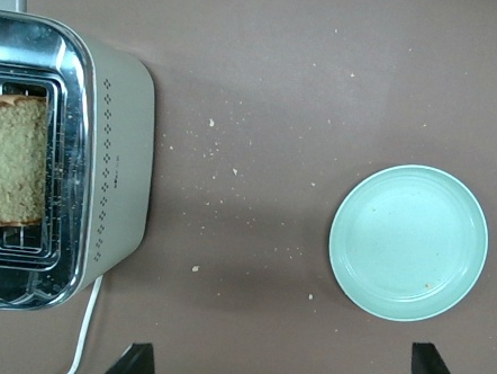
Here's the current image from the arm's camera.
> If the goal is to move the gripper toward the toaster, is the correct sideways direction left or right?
left
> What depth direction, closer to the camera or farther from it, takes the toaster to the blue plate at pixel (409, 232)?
farther
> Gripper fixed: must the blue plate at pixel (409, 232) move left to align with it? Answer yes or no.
yes
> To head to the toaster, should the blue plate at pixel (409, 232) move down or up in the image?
up
